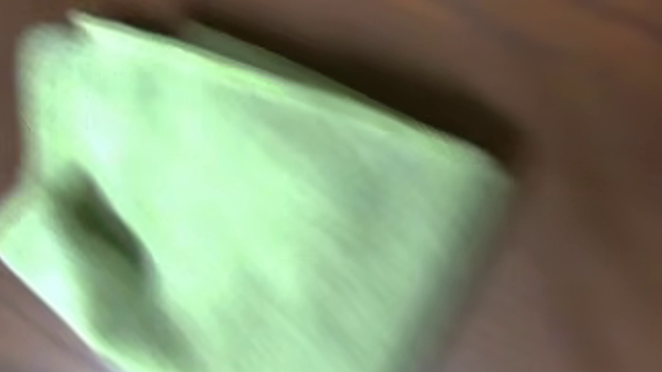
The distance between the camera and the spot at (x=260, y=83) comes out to 206 mm.
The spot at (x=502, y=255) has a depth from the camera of 229 mm.
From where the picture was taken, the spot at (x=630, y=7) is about 225 mm away.
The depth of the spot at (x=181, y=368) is 226 mm.
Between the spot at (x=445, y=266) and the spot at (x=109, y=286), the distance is 113 mm.
